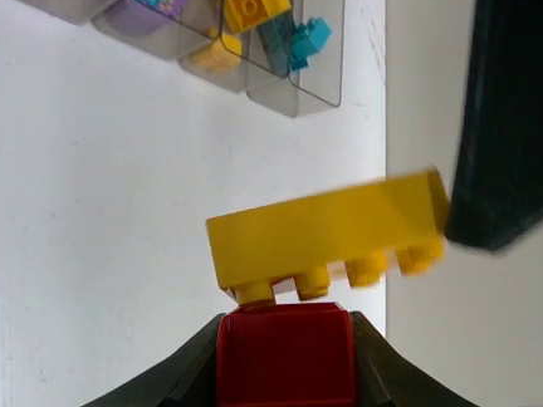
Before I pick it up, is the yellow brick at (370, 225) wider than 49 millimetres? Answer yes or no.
No
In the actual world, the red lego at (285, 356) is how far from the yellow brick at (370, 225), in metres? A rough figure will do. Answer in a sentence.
Measured point to point, the red lego at (285, 356) and the yellow brick at (370, 225) are 0.04 metres apart.
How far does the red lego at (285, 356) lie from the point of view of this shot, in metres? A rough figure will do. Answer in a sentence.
Along the camera's viewing axis, the red lego at (285, 356) is 0.12 metres out.
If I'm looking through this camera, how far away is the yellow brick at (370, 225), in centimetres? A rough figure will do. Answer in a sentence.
The distance between the lens and the yellow brick at (370, 225) is 13 centimetres.
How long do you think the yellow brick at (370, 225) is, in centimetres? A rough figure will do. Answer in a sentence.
The length of the yellow brick at (370, 225) is about 6 centimetres.
